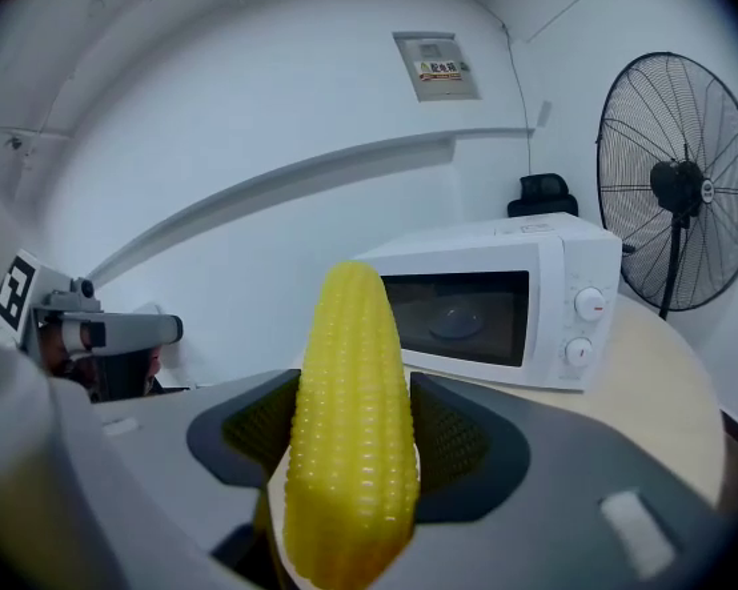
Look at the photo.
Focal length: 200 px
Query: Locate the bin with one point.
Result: I don't see the bin anywhere in the frame.
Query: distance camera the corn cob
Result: 77 mm
